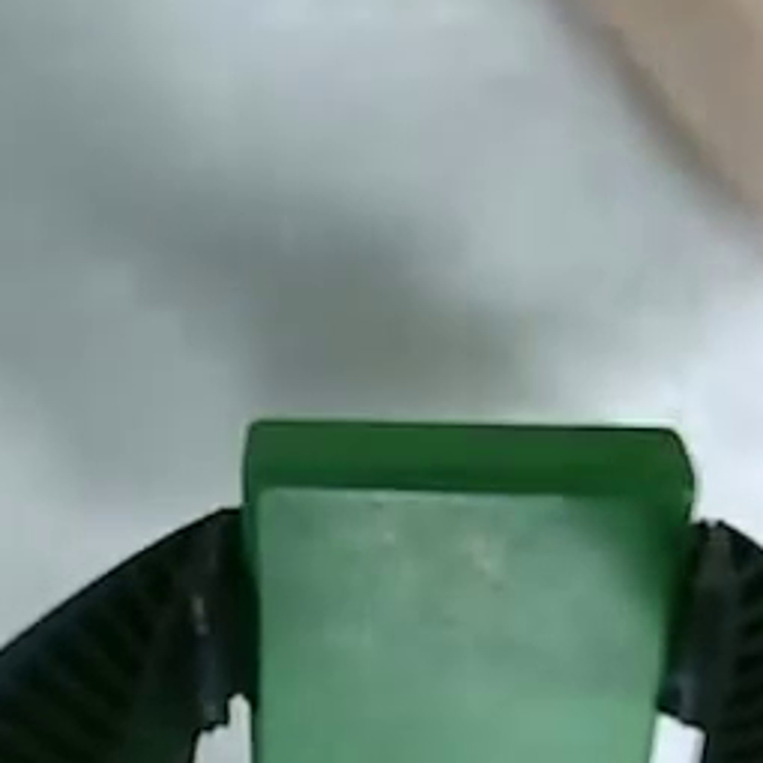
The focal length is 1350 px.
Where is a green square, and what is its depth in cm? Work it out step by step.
Pixel: (465, 605)
Endpoints: (250, 606), (690, 616)
Size in the image = sqrt((690 - 250)**2 + (616 - 606)**2) = 440 px
Real size ~ 3.9 cm
Depth = focal length * real size / size in the image = 1350 * 3.9 / 440 = 12.0 cm
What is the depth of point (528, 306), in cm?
12.8
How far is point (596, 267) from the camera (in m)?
0.126
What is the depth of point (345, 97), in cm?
11.8
